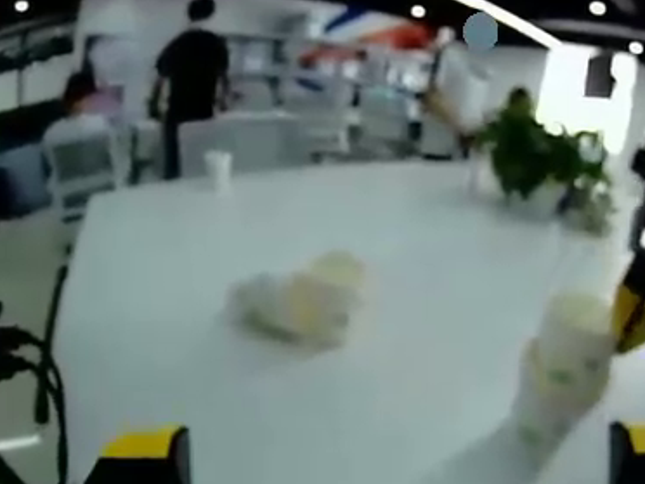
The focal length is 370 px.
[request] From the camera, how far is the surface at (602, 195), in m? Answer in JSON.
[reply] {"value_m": 0.754}
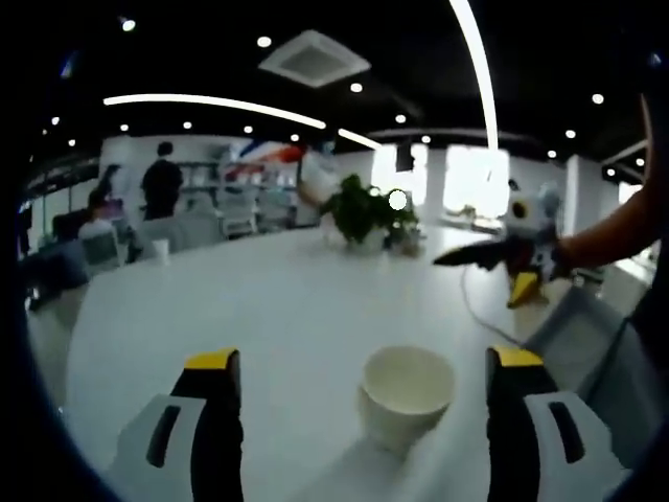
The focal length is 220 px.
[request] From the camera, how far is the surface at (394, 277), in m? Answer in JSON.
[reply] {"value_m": 0.647}
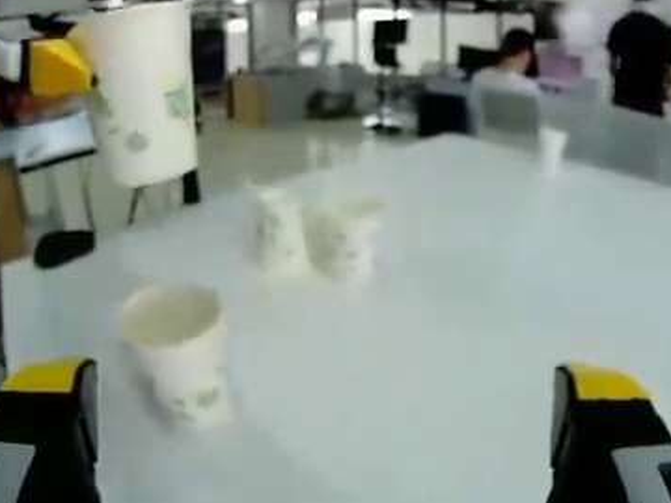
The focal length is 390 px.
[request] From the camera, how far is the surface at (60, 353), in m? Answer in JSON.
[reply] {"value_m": 0.303}
